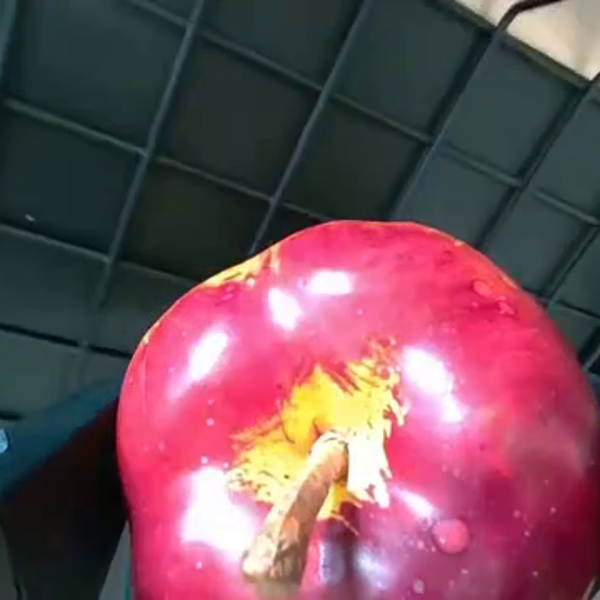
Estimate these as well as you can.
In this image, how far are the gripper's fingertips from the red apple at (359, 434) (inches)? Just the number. 1.7
